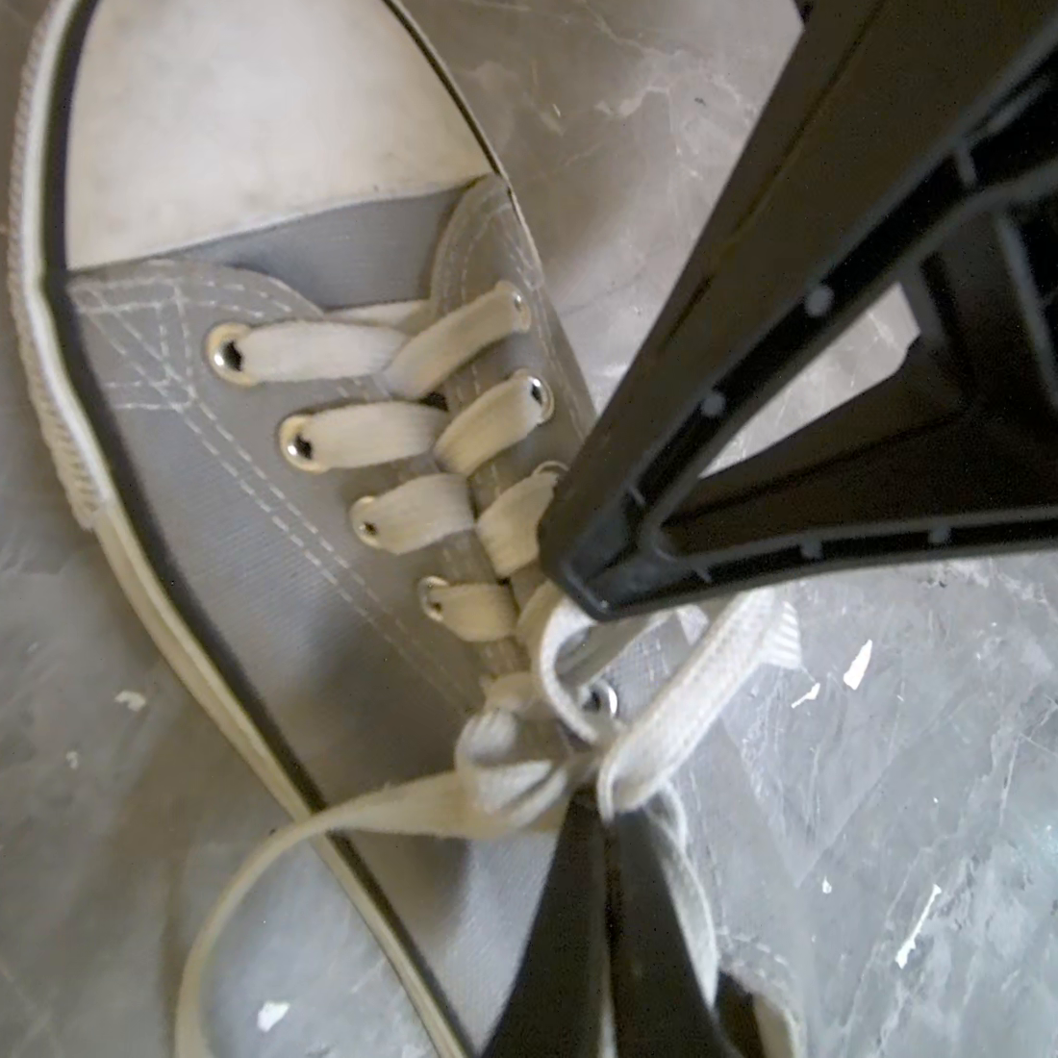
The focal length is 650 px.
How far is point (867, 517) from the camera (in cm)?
8.1
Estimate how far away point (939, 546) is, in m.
0.08
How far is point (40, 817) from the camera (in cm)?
10.8
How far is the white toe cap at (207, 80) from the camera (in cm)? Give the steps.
True size ≈ 5.5 cm
Edges: (70, 112), (413, 34)
Apparent size = √((413 − 70)² + (112 − 34)²) = 352 px
Distance from the camera = focal length × true size ÷ apparent size = 650 × 5.5 ÷ 352 = 10.2 cm
